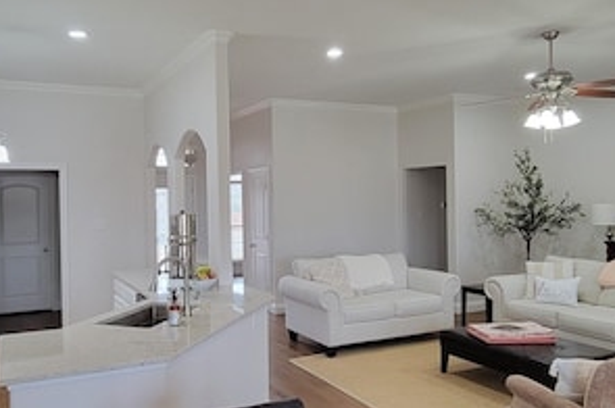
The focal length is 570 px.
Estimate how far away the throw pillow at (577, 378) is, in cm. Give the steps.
Edges: (554, 361), (604, 361)
Physical size ≈ 25.0 cm
Apparent size = 604 − 554 = 50 px
Distance = focal length × physical size ÷ apparent size = 570 × 25.0 ÷ 50 = 285.0 cm
